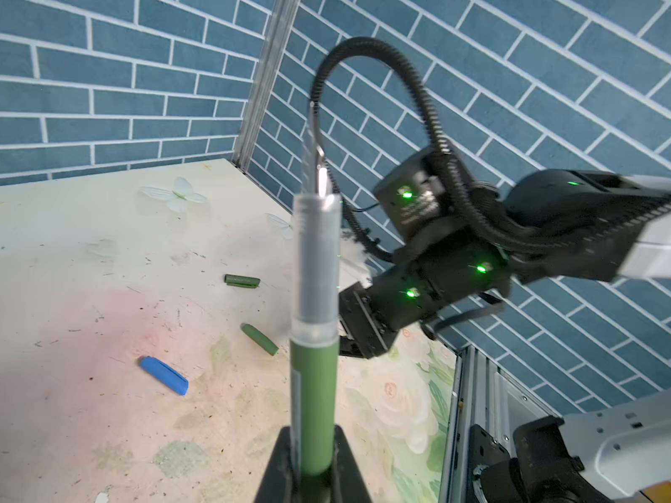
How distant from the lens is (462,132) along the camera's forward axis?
56.1 centimetres

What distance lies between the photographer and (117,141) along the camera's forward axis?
46.8 cm

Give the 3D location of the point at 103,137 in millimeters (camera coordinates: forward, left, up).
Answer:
(443, 384, 174)

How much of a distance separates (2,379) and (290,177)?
618mm

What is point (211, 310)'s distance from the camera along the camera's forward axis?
38.8 centimetres

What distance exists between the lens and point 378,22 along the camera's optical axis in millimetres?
563

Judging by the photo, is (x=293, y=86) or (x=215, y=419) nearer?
(x=215, y=419)

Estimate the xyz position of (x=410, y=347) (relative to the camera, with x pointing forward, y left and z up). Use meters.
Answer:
(0.562, -0.143, -0.180)

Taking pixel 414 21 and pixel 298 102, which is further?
pixel 298 102

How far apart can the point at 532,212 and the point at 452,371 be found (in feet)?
1.488

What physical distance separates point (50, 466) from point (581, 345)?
2.679 ft

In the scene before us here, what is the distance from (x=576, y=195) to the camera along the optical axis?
20.0 cm

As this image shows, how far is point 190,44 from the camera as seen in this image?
1.602 ft

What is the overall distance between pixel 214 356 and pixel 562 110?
2.054ft

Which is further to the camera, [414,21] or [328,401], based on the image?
[414,21]

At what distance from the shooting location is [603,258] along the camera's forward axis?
0.631 ft

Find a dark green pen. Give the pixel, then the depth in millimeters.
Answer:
(313, 392), 62 millimeters

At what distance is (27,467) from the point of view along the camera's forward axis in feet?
0.641
